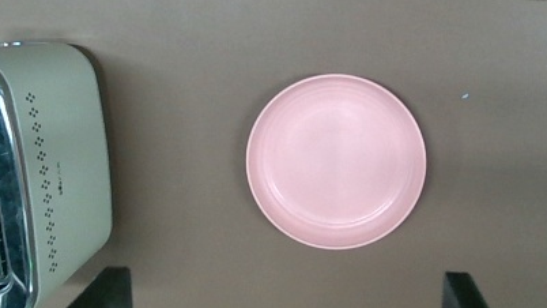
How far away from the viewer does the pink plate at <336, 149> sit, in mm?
About 599 millimetres.
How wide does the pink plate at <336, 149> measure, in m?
About 0.199 metres.
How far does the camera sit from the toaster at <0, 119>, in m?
About 0.436 metres.
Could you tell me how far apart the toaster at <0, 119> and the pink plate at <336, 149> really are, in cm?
About 33.0 centimetres.
